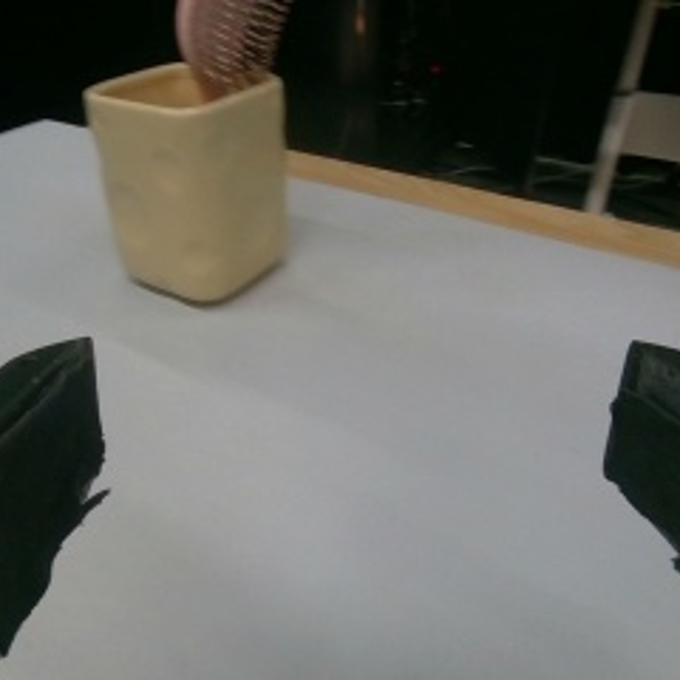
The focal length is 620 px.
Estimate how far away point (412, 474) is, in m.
0.246
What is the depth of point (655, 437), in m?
0.083
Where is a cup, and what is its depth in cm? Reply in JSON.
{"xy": [191, 179], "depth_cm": 29.8}
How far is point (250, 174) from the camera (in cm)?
32.2
